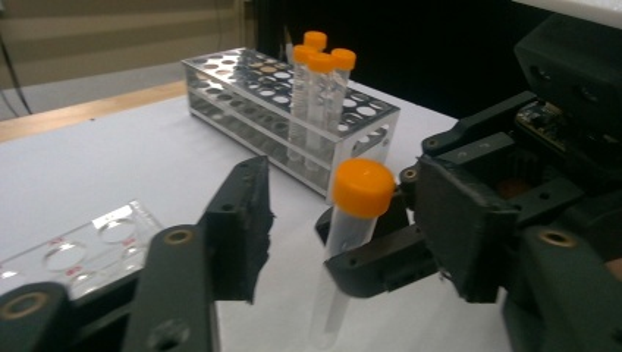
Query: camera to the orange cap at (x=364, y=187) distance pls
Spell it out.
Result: One hundred fifteen millimetres
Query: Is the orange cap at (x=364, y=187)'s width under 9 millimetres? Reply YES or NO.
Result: NO
